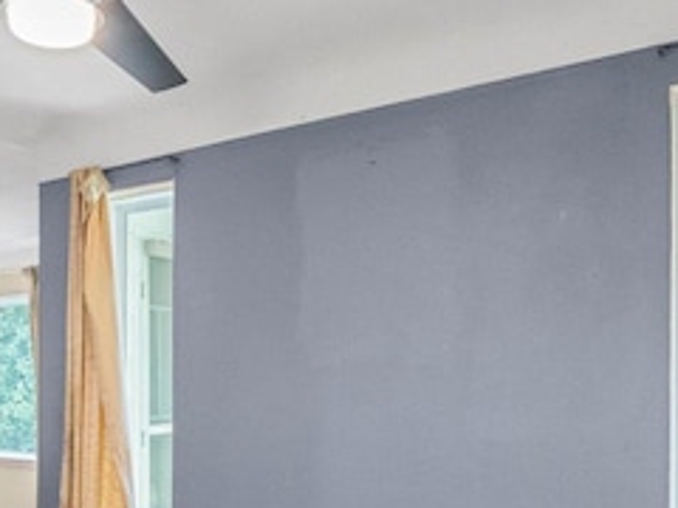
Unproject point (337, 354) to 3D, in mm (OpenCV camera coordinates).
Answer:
(-15, 362, 2876)

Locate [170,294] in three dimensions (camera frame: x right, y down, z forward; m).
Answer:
(-0.73, 0.18, 3.44)

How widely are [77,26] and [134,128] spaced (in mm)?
1870

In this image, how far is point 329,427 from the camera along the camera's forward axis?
2853 millimetres

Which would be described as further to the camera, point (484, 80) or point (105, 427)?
point (105, 427)

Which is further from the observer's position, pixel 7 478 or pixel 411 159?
pixel 7 478

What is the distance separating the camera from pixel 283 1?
255 centimetres

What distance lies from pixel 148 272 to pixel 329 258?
110 cm

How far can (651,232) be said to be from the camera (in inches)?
95.9

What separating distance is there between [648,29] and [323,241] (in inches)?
45.8

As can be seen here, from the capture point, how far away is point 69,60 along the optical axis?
9.54 feet

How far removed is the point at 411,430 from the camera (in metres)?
2.69

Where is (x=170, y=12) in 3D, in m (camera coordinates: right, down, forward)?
(-0.53, -0.72, 2.58)

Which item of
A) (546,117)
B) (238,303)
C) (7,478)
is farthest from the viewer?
(7,478)

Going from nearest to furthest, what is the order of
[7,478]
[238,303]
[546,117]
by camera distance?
[546,117] < [238,303] < [7,478]

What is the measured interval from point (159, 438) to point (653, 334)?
7.07 ft

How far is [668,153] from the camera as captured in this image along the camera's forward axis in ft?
8.03

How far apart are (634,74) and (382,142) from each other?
0.78 meters

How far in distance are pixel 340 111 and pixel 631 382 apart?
4.36ft

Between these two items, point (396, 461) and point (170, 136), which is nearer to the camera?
point (396, 461)

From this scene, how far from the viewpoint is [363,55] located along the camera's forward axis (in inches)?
115

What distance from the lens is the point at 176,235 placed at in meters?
3.31

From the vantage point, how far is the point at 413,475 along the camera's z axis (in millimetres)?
2666
